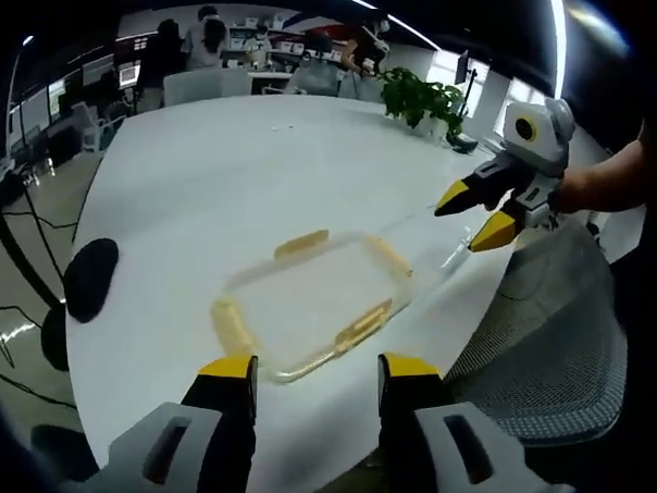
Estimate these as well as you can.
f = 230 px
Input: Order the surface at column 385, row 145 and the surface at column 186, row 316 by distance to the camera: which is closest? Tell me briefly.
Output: Should be the surface at column 186, row 316.
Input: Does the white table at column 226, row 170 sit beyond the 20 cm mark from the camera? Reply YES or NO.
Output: YES.
